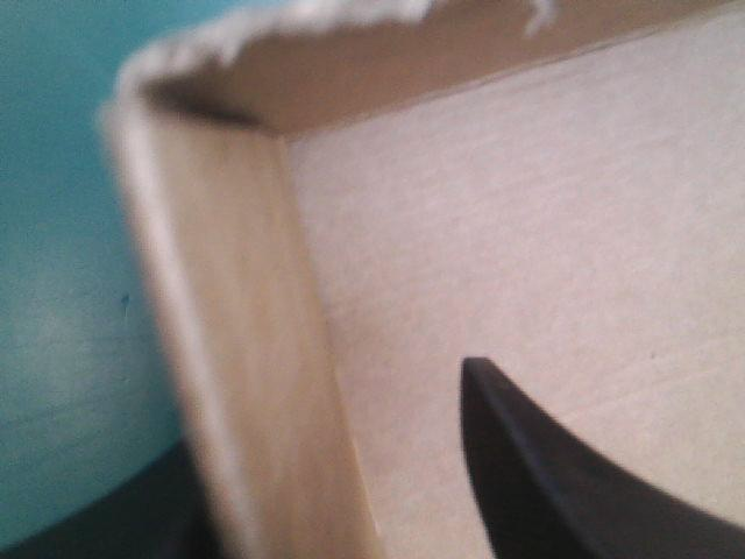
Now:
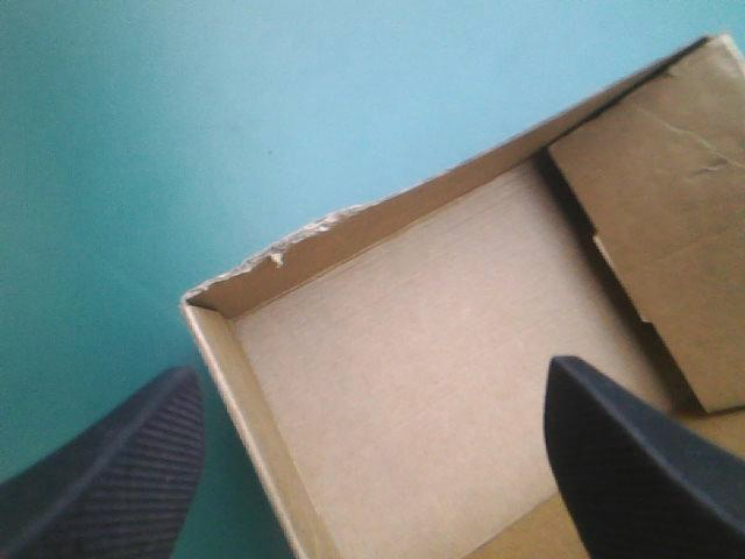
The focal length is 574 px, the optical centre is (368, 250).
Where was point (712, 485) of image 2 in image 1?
on the gripper
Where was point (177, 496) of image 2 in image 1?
on the gripper
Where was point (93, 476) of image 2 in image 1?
on the gripper
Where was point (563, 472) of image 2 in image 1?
on the gripper
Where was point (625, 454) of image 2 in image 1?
on the gripper
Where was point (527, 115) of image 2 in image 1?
out of view
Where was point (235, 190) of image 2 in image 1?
out of view
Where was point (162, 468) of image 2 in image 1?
on the gripper
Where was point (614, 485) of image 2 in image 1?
on the gripper
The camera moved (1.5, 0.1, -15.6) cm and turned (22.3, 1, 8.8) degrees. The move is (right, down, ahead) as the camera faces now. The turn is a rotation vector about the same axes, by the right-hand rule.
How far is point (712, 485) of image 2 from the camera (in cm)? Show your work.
Same point in image 1: it moves with the camera, so can't triangulate
Depth ≈ 7.2 cm
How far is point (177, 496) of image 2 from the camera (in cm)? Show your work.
Same point in image 1: it moves with the camera, so can't triangulate
Depth ≈ 10.6 cm
